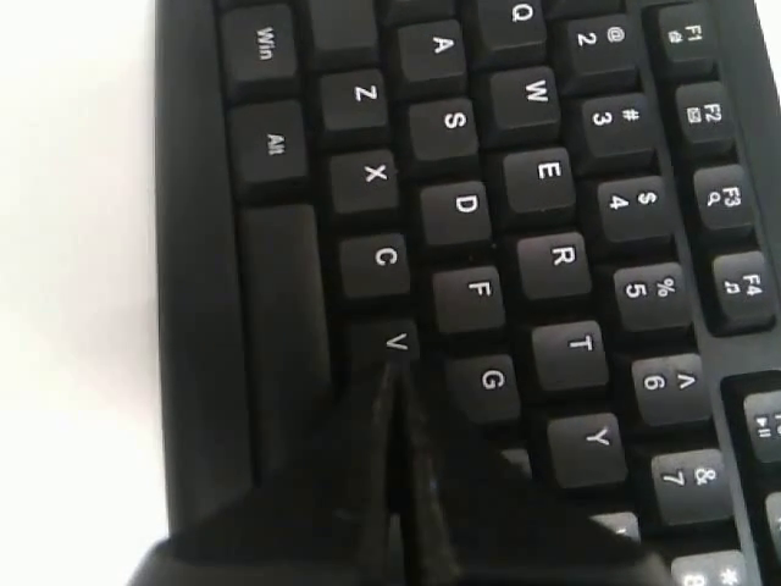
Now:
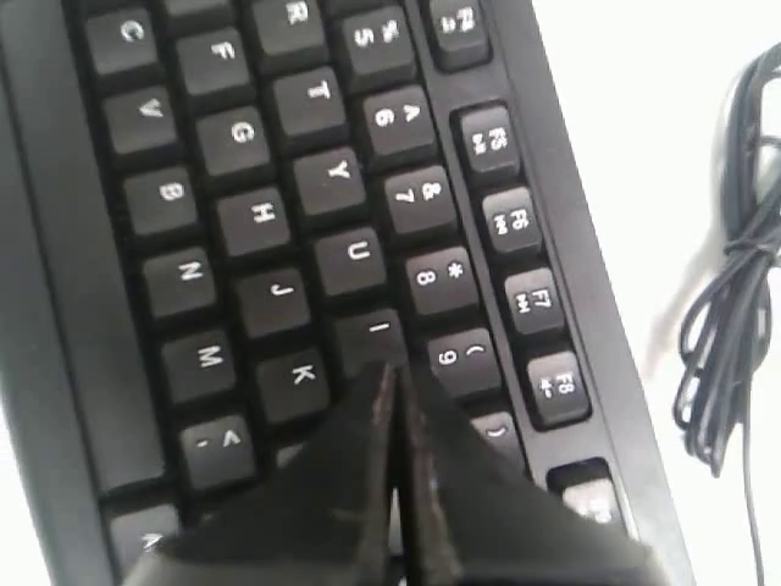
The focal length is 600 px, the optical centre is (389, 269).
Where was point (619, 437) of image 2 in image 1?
out of view
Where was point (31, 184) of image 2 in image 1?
[258, 408]
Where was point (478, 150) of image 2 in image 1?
[764, 436]
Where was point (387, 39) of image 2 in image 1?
[664, 294]
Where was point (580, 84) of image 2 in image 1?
out of view
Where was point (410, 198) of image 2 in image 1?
[680, 482]
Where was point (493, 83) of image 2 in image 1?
[778, 353]
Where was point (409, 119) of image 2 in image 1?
[684, 388]
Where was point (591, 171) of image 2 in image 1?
out of view
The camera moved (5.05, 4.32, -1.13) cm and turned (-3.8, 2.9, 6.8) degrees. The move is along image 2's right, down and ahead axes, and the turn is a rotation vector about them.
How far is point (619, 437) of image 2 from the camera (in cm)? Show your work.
Same point in image 1: out of view, so can't triangulate
Estimated depth ≈ 13.6 cm
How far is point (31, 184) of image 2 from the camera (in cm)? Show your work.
Same point in image 1: (258, 408)
Lens distortion: small
With the camera's turn undone = (258, 408) rotated by (3.8, -2.9, -6.8) degrees = (243, 384)
Disparity in x = 243 − 31 = 212 px
Pixels from centre = 243 − 389 = -146 px
Depth = (focal length × move right − pixels from centre × move ahead) ÷ disparity = (600 × 5.05 − (-146) × (-1.13)) ÷ 212 = (3030 − 164.98) ÷ 212 = 2865.02 ÷ 212 = 13.5 cm
